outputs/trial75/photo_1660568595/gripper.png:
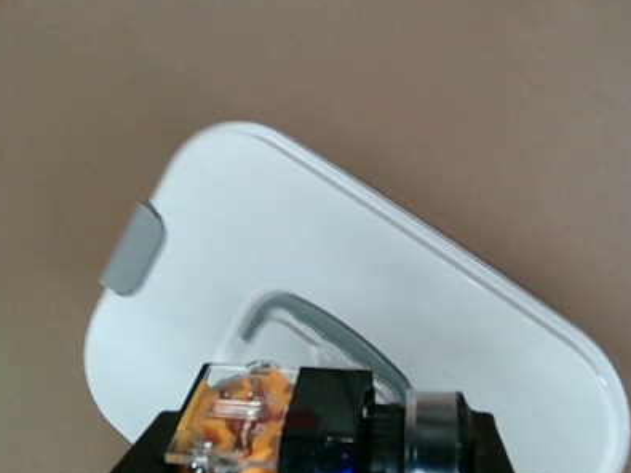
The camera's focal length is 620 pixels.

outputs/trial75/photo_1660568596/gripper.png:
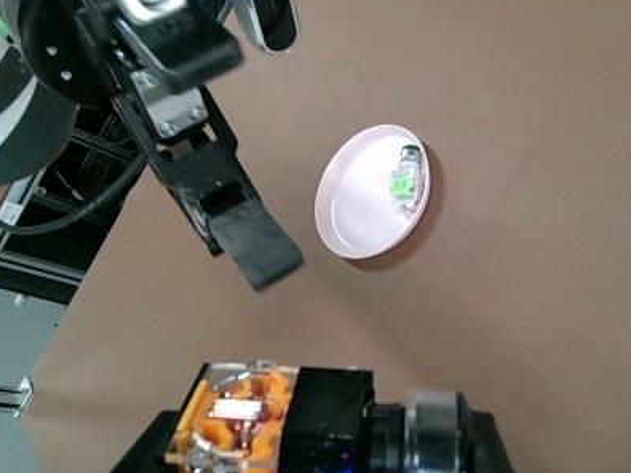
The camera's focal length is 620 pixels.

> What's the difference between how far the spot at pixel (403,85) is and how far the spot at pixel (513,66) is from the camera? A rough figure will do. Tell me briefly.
12 centimetres more distance.
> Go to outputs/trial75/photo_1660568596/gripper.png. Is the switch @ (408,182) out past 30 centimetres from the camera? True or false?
True.
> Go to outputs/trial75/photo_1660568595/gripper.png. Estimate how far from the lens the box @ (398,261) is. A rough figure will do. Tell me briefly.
I'd say 35 centimetres.
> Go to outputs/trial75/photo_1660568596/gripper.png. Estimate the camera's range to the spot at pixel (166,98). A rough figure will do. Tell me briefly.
25 centimetres.
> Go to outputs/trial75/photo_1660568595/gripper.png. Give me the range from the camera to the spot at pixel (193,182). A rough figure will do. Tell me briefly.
About 41 centimetres from the camera.
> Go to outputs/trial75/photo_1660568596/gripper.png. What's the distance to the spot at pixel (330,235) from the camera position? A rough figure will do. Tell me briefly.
It's roughly 83 centimetres from the lens.
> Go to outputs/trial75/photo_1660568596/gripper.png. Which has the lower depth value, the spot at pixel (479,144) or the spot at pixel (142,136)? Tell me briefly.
The closer one is the spot at pixel (142,136).
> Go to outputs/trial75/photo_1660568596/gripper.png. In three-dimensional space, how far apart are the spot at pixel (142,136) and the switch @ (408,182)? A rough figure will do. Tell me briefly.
Somewhere around 52 centimetres.
